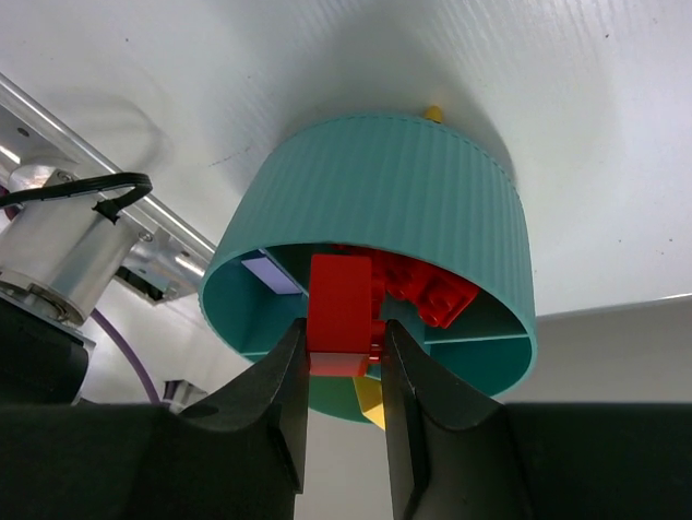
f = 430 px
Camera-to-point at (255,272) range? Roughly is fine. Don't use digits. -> two hundred twenty-nine millimetres
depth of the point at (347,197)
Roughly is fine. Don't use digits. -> one hundred forty-eight millimetres
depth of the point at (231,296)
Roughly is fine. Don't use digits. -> two hundred twenty-two millimetres
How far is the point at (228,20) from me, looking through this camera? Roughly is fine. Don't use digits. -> one hundred eighty-four millimetres
